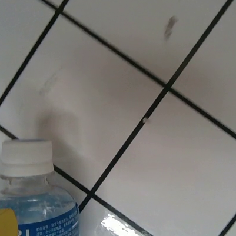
fingertip move to the blue-labelled bottle located at (x=37, y=229) ... 5.0 cm left, 2.8 cm down, 2.1 cm forward
